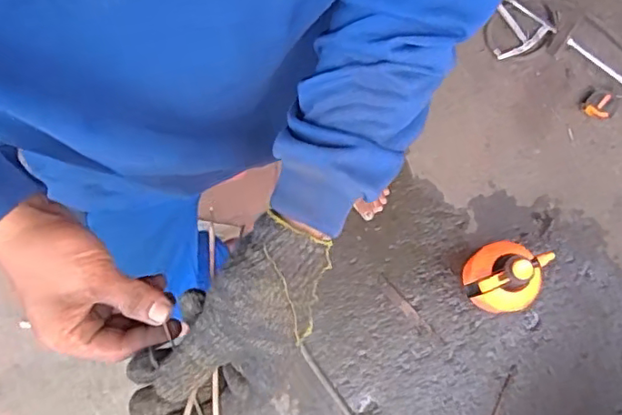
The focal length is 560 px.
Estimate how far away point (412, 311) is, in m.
1.274
